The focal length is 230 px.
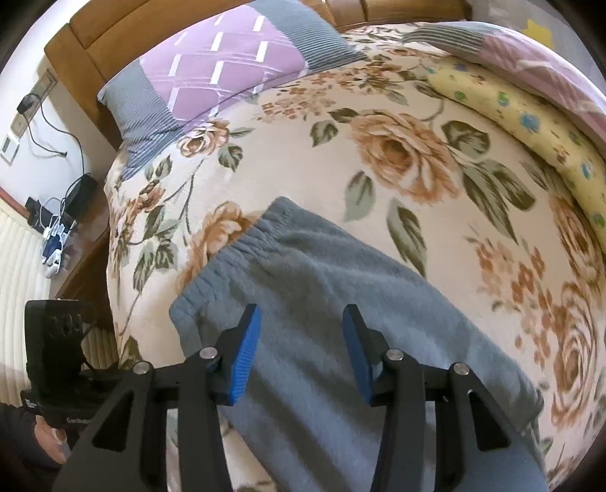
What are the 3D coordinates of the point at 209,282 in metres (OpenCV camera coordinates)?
(-0.086, 0.030, 0.206)

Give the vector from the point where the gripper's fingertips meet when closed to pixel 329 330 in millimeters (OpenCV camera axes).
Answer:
(20, 24, 36)

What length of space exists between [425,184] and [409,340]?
17.6 centimetres

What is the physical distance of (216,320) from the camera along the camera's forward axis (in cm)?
18.8

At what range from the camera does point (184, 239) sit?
27.8 centimetres

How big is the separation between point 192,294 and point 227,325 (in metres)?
0.050

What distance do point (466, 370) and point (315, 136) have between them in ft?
1.075

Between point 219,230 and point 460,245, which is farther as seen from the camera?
point 219,230

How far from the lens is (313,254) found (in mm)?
199

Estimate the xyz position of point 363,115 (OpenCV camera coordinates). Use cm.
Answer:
(9.7, -20.8, 30.8)

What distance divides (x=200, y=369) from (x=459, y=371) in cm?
9.2

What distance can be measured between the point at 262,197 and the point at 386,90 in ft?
1.007

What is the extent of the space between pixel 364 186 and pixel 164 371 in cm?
25.0

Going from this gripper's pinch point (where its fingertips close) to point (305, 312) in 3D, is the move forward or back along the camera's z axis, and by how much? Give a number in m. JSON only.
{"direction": "forward", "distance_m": 0.048}

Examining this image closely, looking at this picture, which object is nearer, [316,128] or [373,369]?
[373,369]

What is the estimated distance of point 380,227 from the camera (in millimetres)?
225

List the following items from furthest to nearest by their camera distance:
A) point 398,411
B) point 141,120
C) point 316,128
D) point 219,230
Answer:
point 141,120, point 316,128, point 219,230, point 398,411

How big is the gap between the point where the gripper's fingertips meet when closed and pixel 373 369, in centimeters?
6.4

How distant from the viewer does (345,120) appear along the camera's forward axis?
1.024 feet

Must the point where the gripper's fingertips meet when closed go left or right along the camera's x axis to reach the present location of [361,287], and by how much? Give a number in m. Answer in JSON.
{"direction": "right", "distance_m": 0.044}

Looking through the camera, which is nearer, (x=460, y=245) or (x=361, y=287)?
(x=361, y=287)

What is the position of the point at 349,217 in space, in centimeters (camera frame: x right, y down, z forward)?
(5.1, -3.4, 23.8)

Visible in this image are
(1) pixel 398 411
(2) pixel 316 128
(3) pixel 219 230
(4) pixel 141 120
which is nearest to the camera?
(1) pixel 398 411

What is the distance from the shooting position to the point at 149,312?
0.237m

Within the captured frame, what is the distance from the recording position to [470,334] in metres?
0.142

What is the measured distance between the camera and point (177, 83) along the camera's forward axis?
35.3 cm

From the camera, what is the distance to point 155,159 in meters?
0.385
